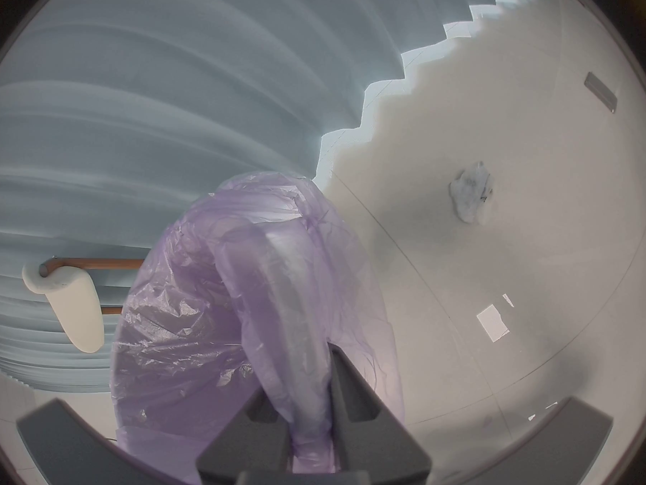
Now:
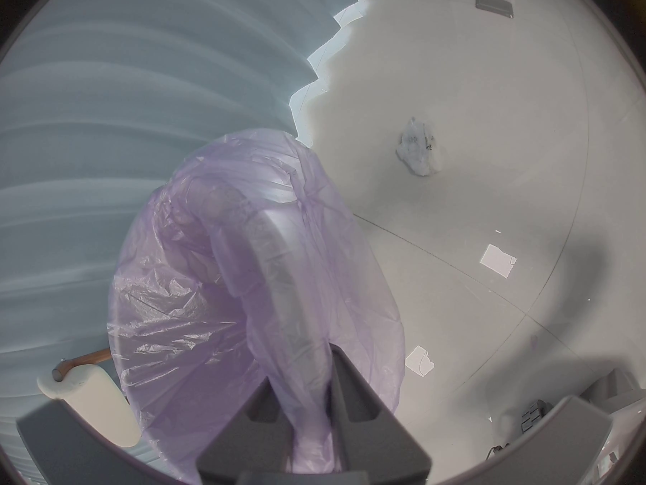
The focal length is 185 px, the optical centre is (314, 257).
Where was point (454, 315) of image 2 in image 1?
[429, 363]
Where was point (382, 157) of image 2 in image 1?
[434, 184]
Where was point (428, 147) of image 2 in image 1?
[483, 197]
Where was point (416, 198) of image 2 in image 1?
[448, 239]
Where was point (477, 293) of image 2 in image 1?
[460, 354]
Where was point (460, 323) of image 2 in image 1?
[431, 372]
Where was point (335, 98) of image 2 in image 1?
[412, 105]
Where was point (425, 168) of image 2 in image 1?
[469, 216]
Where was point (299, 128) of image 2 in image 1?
[364, 119]
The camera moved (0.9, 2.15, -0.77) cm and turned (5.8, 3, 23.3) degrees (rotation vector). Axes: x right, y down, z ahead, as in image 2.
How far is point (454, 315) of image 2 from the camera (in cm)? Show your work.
Same point in image 1: (429, 363)
Lens distortion: too large to triangulate
Depth: about 34.3 cm
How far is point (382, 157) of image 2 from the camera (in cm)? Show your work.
Same point in image 1: (434, 184)
Lens distortion: too large to triangulate
Depth: about 40.1 cm
